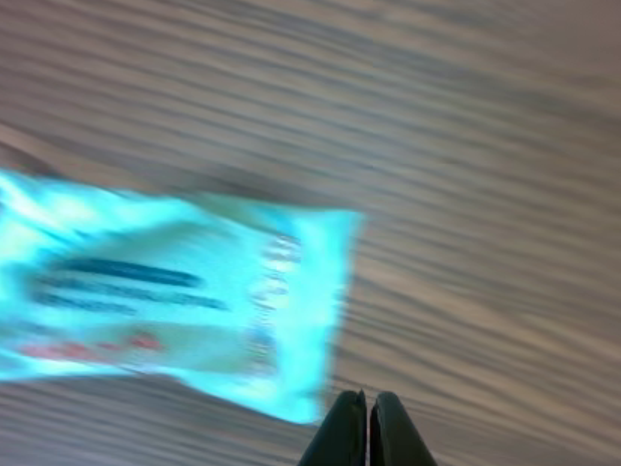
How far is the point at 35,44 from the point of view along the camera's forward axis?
0.19 meters

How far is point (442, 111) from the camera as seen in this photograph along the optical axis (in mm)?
211

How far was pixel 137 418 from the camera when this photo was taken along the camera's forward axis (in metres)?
0.19

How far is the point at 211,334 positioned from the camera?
0.17 metres

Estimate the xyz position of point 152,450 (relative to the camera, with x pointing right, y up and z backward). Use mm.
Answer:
(-60, -84, -195)

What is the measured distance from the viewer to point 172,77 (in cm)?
19.7

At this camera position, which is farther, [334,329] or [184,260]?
[334,329]

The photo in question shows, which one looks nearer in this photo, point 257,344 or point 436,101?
point 257,344

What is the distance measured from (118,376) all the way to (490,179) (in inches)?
6.88

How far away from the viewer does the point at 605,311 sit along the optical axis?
0.22 metres

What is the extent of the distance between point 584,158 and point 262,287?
0.16 metres

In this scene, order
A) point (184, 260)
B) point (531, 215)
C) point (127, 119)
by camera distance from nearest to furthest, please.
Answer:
point (184, 260) < point (127, 119) < point (531, 215)

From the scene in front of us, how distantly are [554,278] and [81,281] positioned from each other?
0.640 ft

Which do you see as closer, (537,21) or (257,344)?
(257,344)

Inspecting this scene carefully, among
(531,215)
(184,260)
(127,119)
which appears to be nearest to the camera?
(184,260)

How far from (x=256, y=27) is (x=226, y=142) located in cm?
4.8

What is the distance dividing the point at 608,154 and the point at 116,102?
220 millimetres

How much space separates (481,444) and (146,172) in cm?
18.5

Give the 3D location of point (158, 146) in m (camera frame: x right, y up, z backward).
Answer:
(-0.058, 0.033, -0.196)

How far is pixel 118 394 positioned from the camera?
7.62 inches

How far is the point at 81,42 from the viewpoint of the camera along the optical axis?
0.19 metres

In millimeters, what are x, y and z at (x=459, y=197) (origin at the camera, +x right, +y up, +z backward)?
(67, 16, -212)

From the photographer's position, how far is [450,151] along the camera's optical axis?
0.21m
